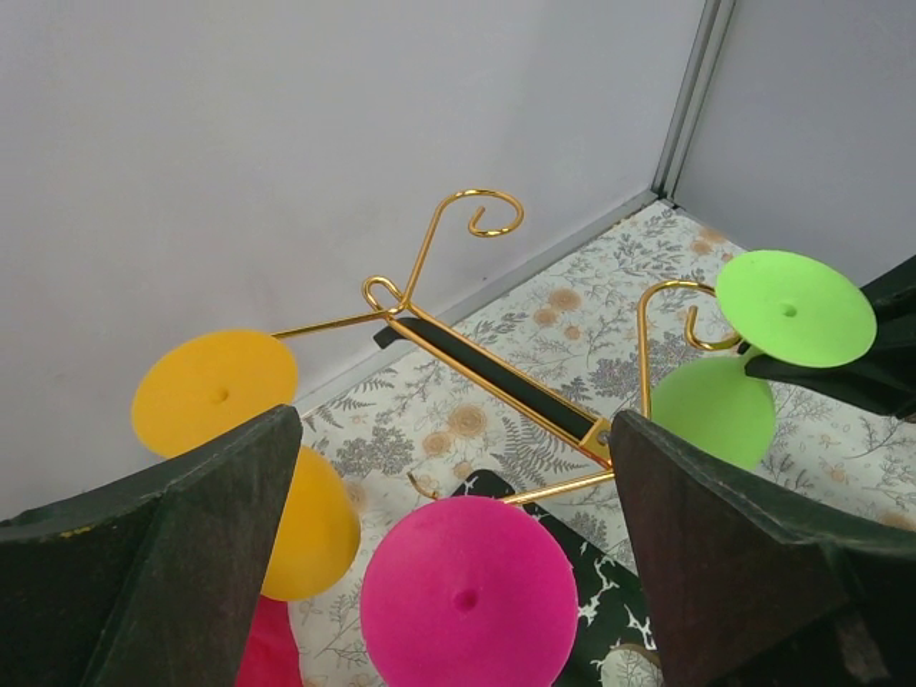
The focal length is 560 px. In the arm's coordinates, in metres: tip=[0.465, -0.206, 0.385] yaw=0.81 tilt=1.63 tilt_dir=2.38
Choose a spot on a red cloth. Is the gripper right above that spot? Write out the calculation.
Red cloth: at (272, 651)
Where the gripper would land: (450, 542)
Error right in the image ≈ -0.142 m
Error up in the image ≈ 0.035 m (measured parallel to the ground, though from here the point appears below the landing spot)
Image right, in the arm's axes = (cos(yaw), sin(yaw)) = (cos(0.81), sin(0.81)) = (0.689, 0.724)
Image up, in the arm's axes = (-sin(yaw), cos(yaw)) = (-0.724, 0.689)
Move = error right × image right + error up × image up = -0.142 × (0.689, 0.724) + 0.035 × (-0.724, 0.689) = (-0.123, -0.079) m
New position = tip + move = (0.465, -0.206) + (-0.123, -0.079) = (0.342, -0.285) m
Length of the move = √((-0.123)² + (-0.079)²) = 0.146 m
Lined up (within 0.02 m)? 0.146 ≥ 0.02, so no
